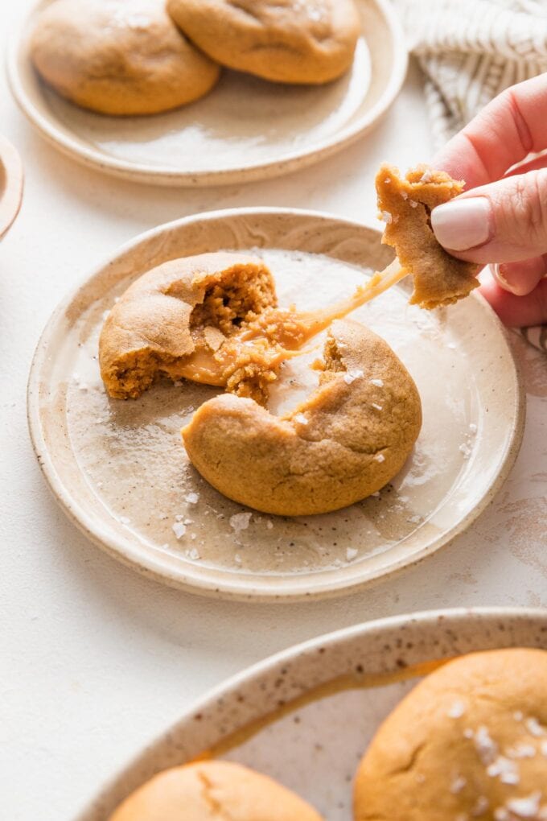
What is the longest dimension of the broken cookie piece @ [207, 326]? Measure in mm.
90
Can you estimate how wide the cookie held in hand @ [420, 235] actually is? Measure in mm.
28
the depth at the small white plate @ [152, 459]? Measure in mm.
395
What's the as-the-crow-flies distance from the cookie held in hand @ [420, 235] to the small white plate @ [152, 459]? Measure in mm.
106
